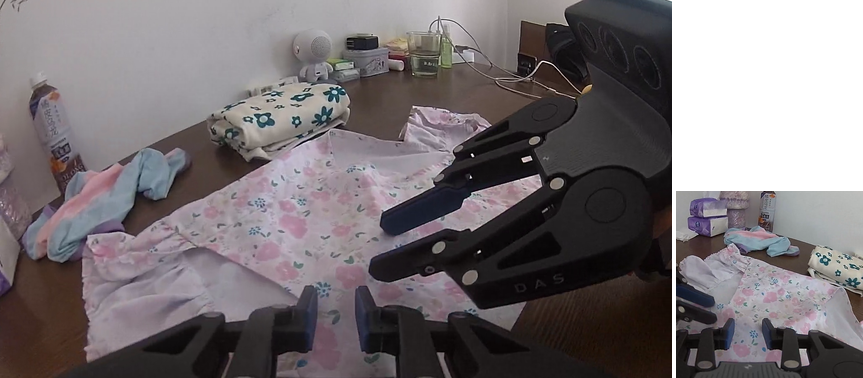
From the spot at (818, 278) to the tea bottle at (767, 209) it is 35.2cm.
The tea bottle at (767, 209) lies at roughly 52.1cm from the camera.
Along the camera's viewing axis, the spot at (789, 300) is 25.5cm out.
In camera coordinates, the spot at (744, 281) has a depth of 27.1cm.
